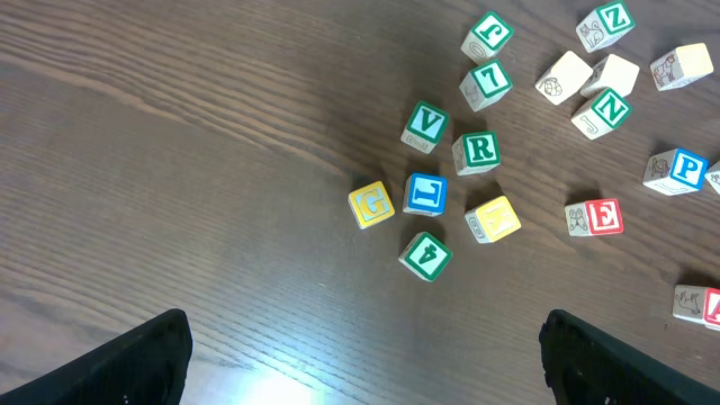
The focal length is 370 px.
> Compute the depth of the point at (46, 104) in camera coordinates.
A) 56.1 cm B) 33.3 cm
B)
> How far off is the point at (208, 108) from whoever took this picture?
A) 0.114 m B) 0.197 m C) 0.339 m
C)
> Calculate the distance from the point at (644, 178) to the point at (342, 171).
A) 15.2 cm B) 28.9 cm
B)
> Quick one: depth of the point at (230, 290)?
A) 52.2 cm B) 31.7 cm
B)
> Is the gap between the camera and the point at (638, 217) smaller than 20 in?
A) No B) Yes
B)
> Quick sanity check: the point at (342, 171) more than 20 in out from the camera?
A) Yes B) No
B)
